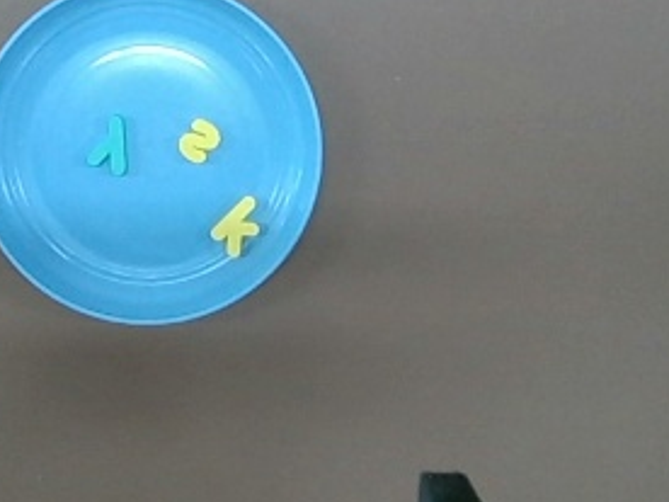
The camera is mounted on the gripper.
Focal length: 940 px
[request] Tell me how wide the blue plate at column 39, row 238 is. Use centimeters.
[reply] Close to 20.0 cm.
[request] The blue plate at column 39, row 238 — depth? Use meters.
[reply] About 0.545 m from the camera.
